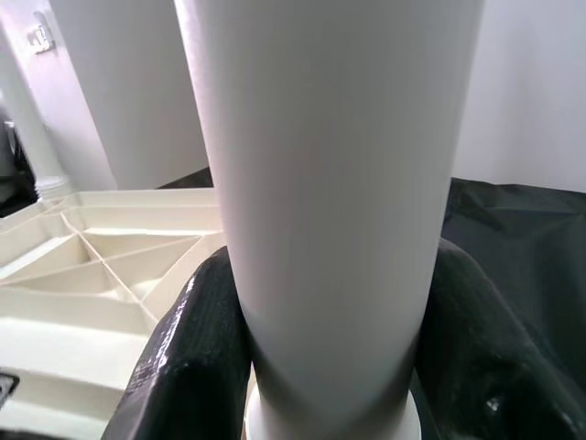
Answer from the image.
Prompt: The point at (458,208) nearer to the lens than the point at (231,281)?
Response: no

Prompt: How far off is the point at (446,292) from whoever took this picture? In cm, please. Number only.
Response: 6.2

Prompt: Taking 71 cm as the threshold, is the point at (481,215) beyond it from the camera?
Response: no

